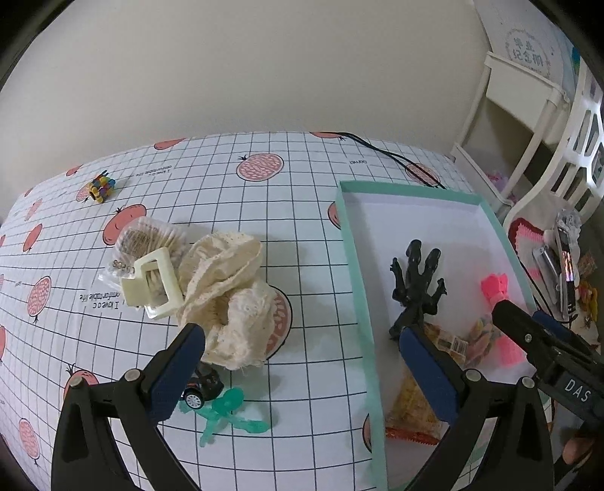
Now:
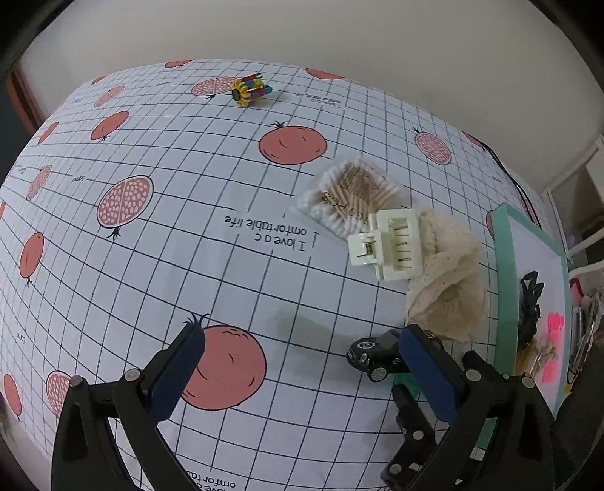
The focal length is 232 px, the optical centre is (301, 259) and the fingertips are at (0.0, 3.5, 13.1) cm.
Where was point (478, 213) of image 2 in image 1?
[313, 210]
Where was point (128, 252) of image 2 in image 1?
[41, 330]
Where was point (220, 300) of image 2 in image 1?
[78, 353]
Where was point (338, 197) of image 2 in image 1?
[122, 260]
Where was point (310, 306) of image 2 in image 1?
[121, 350]
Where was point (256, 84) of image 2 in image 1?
[101, 182]
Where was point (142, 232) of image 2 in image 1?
[46, 316]
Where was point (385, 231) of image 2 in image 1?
[139, 277]
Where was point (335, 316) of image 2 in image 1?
[137, 355]
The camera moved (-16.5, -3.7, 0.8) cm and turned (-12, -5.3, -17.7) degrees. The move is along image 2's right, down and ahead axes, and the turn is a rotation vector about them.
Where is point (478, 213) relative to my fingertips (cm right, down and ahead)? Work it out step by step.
Same point in image 1: (313, 210)
Lens distortion: too large to triangulate
Depth ≈ 22.8 cm
Right of the camera ≈ 22.5 cm
Down from the camera ≈ -5.8 cm
From the fingertips = (right, down, depth) − fingertips = (22.5, -5.8, 22.8) − (0.0, 3.5, 13.1) = (22.5, -9.3, 9.7) cm
Is that point where the fingertips would close? no
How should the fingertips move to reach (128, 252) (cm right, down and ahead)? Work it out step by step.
Same point in image 1: (41, 330)
Lens distortion: too large to triangulate
Depth ≈ 15.9 cm
Right of the camera ≈ -14.8 cm
Down from the camera ≈ -0.6 cm
From the fingertips = (right, down, depth) − fingertips = (-14.8, -0.6, 15.9) − (0.0, 3.5, 13.1) = (-14.8, -4.1, 2.8) cm
Is that point where the fingertips would close? no
